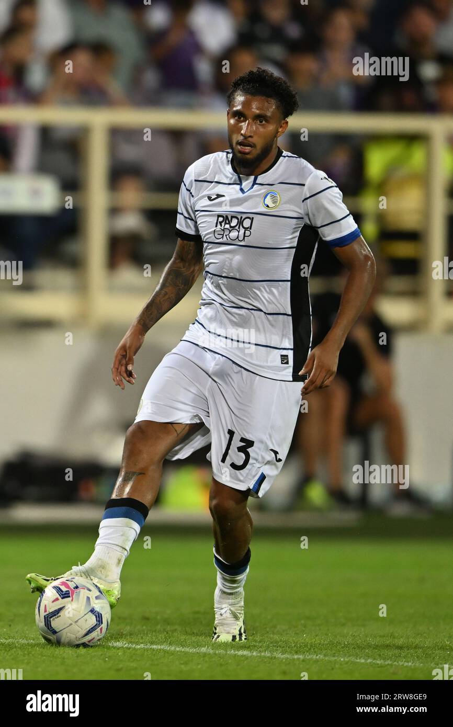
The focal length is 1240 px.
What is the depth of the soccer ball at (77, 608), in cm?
489.5
